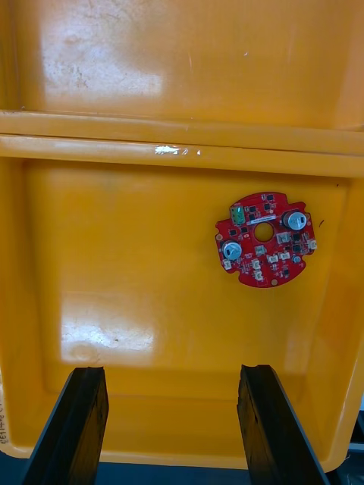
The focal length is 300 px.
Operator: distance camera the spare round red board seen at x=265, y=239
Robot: Approx. 28.4 cm.
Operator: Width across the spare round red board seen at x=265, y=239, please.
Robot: Approx. 9.1 cm.
